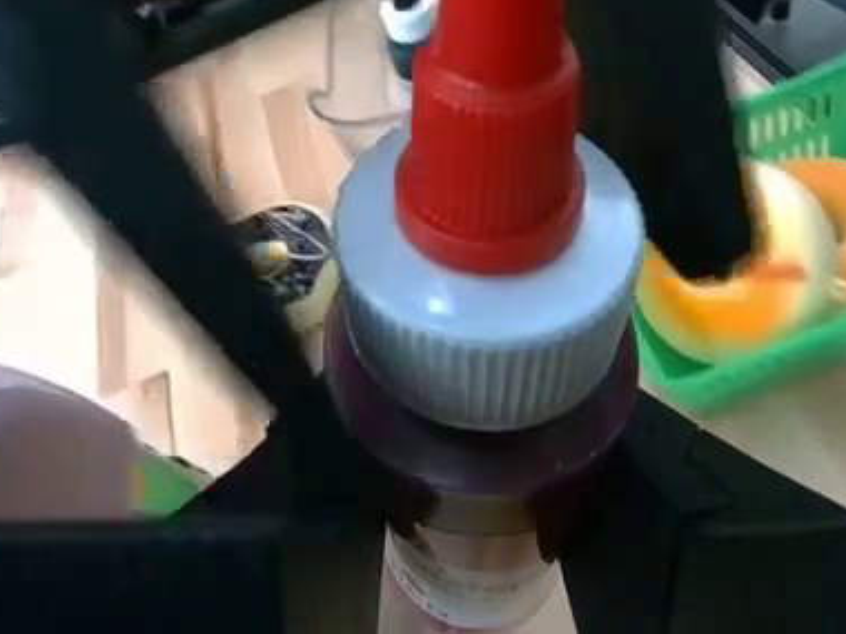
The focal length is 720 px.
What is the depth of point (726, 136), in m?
0.064
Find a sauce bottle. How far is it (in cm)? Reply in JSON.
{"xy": [488, 345], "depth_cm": 5.4}
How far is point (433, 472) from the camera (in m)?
0.064
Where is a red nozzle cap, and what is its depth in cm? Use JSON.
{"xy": [495, 78], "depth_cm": 4.6}
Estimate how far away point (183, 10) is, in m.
0.586
